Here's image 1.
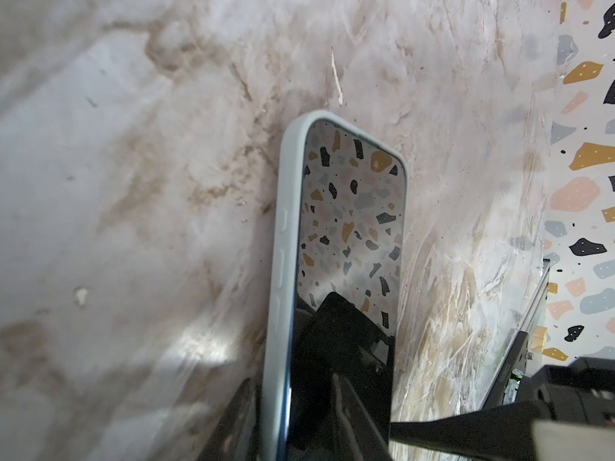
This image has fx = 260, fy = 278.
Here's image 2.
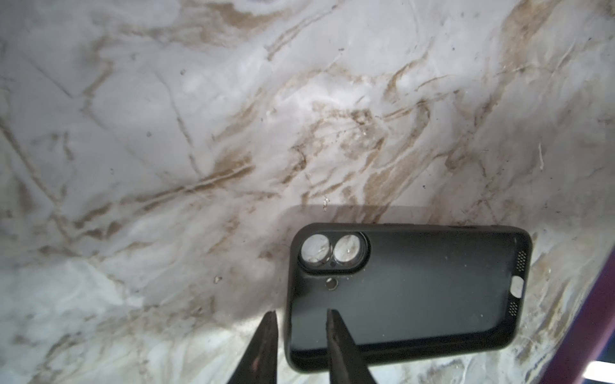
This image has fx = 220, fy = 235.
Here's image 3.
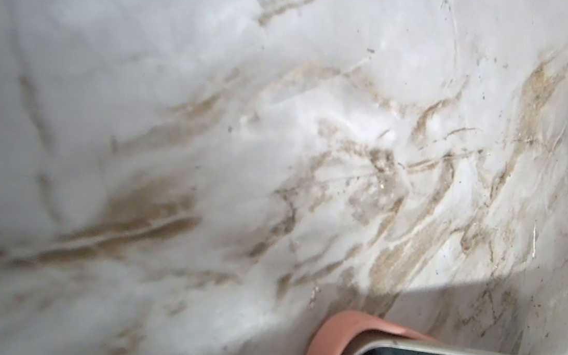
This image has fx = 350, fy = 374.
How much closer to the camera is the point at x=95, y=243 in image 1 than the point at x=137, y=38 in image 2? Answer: 2.8 cm
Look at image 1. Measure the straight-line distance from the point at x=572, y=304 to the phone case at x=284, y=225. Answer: 70.4 cm
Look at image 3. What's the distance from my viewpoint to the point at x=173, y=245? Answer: 8.2 cm
